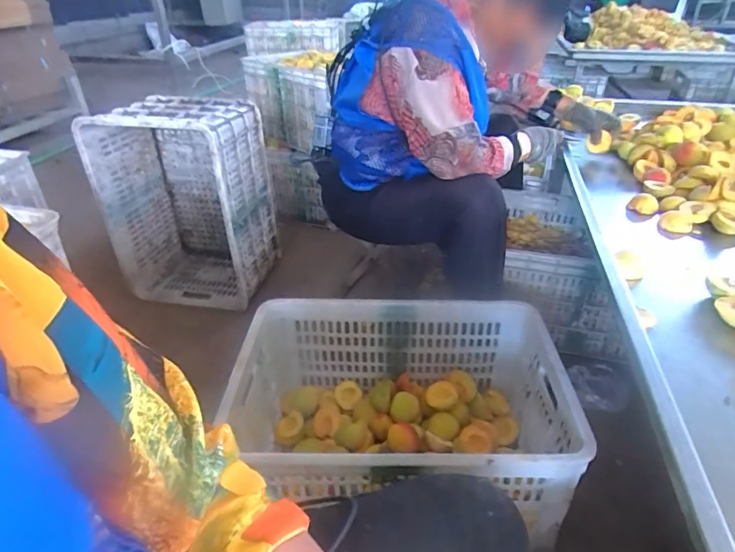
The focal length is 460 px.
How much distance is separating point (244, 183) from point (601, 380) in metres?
1.001

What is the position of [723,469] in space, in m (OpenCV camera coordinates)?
(0.344, 0.186, 0.438)

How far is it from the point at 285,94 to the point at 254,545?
148.9cm

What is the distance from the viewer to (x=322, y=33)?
7.803 feet

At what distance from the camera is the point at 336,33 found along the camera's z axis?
2506 millimetres

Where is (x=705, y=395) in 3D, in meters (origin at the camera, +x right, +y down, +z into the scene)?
(0.376, 0.133, 0.505)

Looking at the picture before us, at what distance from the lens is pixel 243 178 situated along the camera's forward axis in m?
1.228

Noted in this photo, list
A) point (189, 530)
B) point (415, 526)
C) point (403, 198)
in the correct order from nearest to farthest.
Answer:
point (189, 530)
point (415, 526)
point (403, 198)

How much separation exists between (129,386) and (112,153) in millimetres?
1122

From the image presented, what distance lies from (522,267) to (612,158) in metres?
0.392

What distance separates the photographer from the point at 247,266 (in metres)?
1.281

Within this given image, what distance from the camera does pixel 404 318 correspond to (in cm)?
89.2

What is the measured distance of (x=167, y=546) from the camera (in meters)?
0.256

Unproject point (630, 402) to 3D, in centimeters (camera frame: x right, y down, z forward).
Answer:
(55.5, 26.6, 96.3)

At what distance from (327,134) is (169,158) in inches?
21.28

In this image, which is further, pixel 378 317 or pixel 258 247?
pixel 258 247

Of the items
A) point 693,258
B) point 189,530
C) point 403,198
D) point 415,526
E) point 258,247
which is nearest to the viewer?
point 189,530

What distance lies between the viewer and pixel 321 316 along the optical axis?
894 mm

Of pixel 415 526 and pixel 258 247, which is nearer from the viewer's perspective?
pixel 415 526

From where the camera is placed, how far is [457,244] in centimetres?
100.0

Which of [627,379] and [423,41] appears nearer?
[423,41]

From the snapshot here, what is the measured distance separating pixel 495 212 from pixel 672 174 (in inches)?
17.44

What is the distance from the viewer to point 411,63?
34.12 inches
